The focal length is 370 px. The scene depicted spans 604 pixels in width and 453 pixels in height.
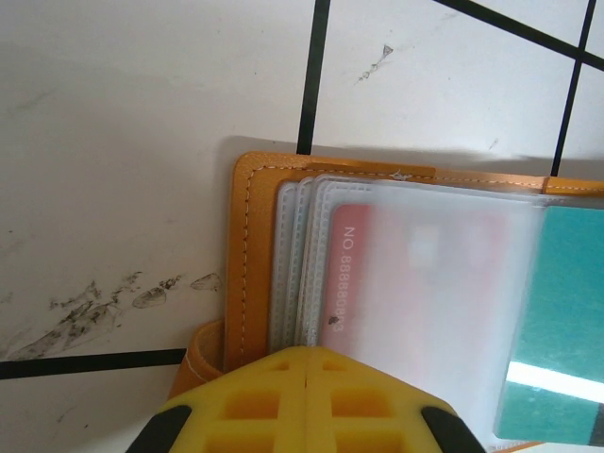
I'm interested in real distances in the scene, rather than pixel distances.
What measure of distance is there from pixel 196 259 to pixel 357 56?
0.211 feet

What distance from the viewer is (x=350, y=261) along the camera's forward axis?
0.091m

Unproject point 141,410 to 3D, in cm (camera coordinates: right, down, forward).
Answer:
(-3.8, 4.3, 8.8)

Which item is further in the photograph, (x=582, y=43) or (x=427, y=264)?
(x=582, y=43)

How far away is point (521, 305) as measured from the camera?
0.119m

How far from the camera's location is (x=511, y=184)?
114mm

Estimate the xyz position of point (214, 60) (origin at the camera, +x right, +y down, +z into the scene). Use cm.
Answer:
(-1.9, -3.7, 8.1)

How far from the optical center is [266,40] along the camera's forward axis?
0.085 m

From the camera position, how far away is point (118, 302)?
0.082 meters

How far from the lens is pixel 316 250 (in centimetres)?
8.8

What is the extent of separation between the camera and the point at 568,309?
0.393ft

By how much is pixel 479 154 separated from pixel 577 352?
74 millimetres

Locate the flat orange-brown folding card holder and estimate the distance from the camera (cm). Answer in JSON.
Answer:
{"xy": [247, 255], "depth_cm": 8.8}

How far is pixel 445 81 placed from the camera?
0.351 ft

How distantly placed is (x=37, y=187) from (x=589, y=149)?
6.90 inches

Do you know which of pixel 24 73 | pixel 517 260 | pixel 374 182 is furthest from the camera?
pixel 517 260

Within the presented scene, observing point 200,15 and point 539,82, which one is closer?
point 200,15

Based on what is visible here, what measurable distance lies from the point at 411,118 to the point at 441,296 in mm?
51

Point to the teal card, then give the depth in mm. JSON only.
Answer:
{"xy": [566, 303], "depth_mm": 119}
